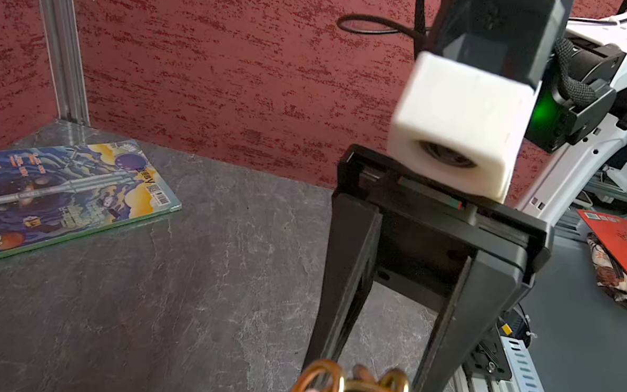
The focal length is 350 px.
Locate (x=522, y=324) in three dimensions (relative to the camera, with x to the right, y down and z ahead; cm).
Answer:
(35.0, 20.2, 54.2)

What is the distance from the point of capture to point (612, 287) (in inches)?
24.48

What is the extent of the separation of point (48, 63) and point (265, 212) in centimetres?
46.1

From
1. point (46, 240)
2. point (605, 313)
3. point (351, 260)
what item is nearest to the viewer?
point (351, 260)

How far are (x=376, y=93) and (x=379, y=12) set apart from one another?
0.14 metres

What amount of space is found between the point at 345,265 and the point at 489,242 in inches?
2.39

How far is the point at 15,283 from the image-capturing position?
1.547ft

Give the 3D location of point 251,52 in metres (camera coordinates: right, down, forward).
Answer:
(-0.109, -0.250, 0.693)

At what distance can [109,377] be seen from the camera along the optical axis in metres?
0.40

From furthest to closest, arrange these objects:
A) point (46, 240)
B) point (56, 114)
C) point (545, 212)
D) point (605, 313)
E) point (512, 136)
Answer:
point (56, 114) → point (605, 313) → point (46, 240) → point (545, 212) → point (512, 136)

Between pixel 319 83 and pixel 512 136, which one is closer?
pixel 512 136

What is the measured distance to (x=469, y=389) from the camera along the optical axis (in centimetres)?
44.9

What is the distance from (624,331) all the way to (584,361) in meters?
0.16

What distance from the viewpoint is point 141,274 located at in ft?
1.66

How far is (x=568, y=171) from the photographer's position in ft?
1.28

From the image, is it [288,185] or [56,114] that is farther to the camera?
[56,114]

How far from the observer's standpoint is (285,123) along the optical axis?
0.76m

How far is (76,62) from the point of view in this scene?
2.439 feet

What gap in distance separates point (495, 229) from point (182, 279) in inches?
17.82

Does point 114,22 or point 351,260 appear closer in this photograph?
point 351,260

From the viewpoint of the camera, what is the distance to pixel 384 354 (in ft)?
1.53

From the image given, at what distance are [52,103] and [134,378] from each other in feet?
1.88

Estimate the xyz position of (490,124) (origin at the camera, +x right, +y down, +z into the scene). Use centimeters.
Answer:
(4.1, -1.6, 7.6)
